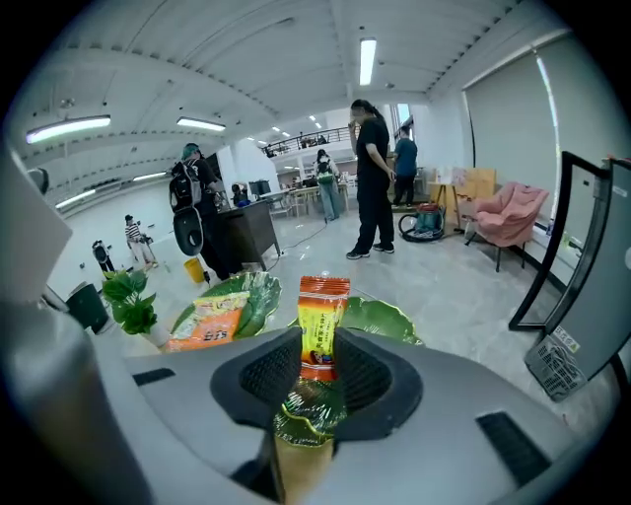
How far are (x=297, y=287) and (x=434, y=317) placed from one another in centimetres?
111.3

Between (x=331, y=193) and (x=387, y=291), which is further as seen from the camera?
(x=331, y=193)

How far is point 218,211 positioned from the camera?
4.521ft

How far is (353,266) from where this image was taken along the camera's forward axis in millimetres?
1486

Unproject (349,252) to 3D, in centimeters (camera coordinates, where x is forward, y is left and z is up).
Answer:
(168.9, -36.6, 0.8)

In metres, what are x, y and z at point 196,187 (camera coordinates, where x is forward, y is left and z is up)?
(1.070, 1.105, 0.602)

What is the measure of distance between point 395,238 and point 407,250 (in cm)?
36.7

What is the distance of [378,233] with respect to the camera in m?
2.138

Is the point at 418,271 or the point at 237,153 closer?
the point at 418,271

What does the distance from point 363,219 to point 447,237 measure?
1.441 metres

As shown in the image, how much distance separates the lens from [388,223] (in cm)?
147.1

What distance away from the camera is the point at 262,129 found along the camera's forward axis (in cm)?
320.5

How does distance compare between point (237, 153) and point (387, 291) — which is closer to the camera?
point (387, 291)

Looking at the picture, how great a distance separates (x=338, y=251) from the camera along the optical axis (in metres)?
1.847

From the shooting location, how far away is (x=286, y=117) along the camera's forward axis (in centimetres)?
293.5

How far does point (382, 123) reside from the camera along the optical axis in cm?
99.1

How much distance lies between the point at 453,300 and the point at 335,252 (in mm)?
1307
